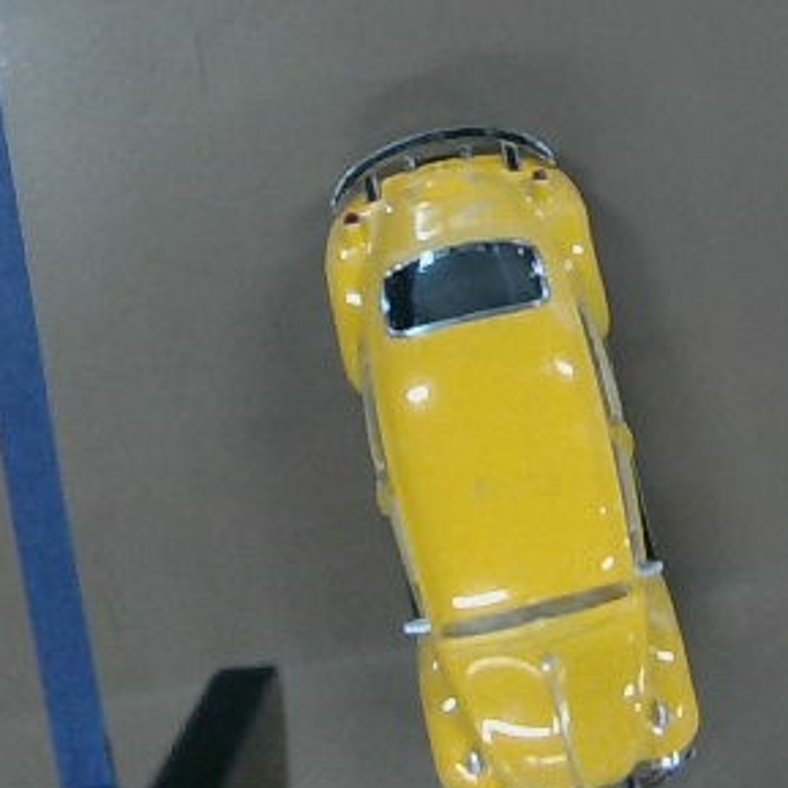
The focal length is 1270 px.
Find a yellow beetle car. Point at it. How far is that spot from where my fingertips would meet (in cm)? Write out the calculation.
Where the fingertips would meet: pixel (660, 694), depth ~ 16.0 cm
Yellow beetle car: pixel (462, 265), depth ~ 21.1 cm
Ahead = object depth - fingertip depth = 21.1 - 16.0 = 5.1 cm
Right of the fingertips ~ -2.9 cm
Down from the fingertips ~ -5.3 cm
Straight-line distance = sqrt(ahead**2 + right**2 + down**2) = sqrt(5.1**2 + (-2.9)**2 + (-5.3)**2) = 7.9 cm
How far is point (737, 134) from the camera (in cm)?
24.6
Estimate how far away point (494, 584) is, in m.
0.207
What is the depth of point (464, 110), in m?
0.243
